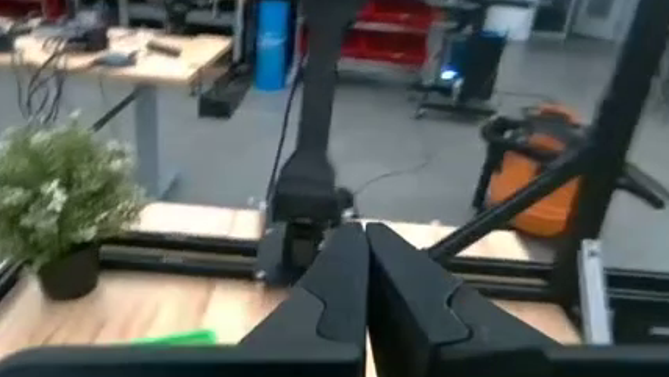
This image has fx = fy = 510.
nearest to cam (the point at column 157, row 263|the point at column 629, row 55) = the point at column 629, row 55
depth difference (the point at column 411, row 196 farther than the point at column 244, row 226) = 1.976 meters
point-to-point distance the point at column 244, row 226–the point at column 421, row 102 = 3.583 meters
